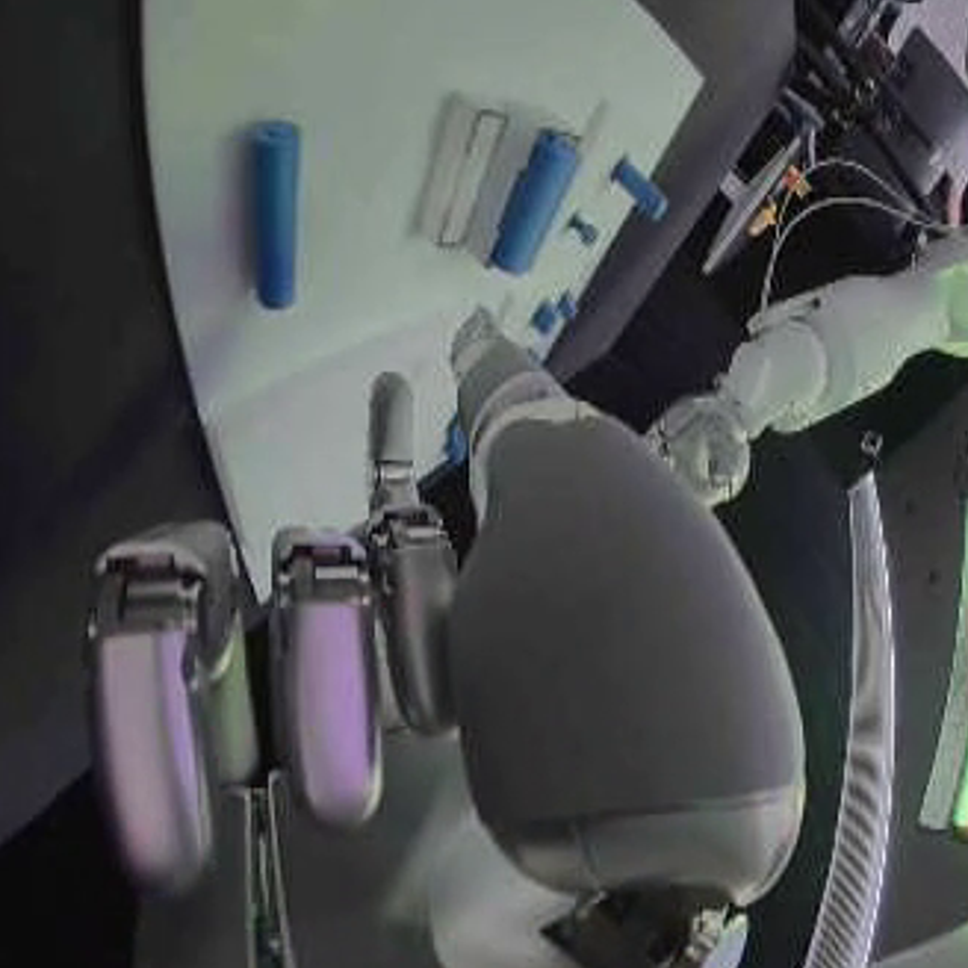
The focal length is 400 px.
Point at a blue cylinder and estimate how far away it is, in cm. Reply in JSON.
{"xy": [272, 143], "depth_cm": 8.3}
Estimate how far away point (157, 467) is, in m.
0.141
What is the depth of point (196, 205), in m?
0.089
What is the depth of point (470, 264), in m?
0.220
